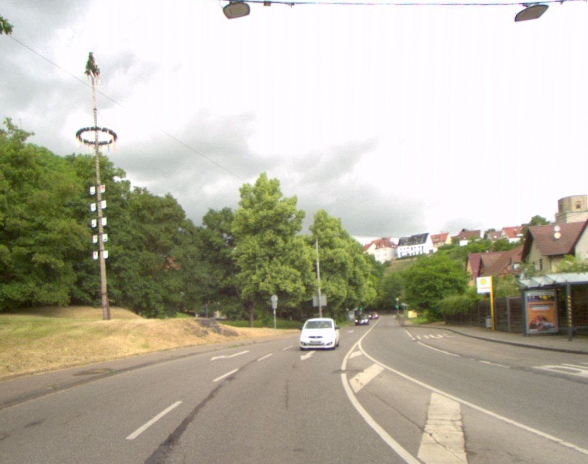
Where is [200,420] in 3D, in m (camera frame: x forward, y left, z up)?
(7.40, 1.59, -3.13)

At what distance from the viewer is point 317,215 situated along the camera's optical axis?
64295 mm

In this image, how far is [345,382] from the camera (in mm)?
11569

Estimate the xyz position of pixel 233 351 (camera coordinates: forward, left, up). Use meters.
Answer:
(22.70, 3.07, -5.85)

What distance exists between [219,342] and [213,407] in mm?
20088

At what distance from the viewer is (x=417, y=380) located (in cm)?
1186

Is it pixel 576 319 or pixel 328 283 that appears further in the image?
pixel 328 283

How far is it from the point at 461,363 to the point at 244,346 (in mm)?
13400

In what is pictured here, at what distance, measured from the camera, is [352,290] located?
68765 millimetres

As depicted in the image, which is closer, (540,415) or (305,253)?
(540,415)

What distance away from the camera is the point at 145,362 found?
16.2 metres

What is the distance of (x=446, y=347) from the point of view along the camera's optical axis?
892 inches

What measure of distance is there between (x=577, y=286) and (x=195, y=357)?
636 inches

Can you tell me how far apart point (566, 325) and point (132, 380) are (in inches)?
809

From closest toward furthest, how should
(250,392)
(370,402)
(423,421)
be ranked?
(423,421) → (370,402) → (250,392)

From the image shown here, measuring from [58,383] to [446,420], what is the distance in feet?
30.8

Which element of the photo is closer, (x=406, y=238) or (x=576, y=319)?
(x=576, y=319)

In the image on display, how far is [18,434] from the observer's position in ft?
21.0

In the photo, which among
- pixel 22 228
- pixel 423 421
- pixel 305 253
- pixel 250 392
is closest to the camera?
pixel 423 421

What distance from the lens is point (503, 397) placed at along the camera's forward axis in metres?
9.36

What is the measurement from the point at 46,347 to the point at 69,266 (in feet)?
83.5

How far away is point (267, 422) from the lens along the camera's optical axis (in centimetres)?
725

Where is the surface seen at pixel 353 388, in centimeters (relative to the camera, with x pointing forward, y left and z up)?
(1055, -133, -355)
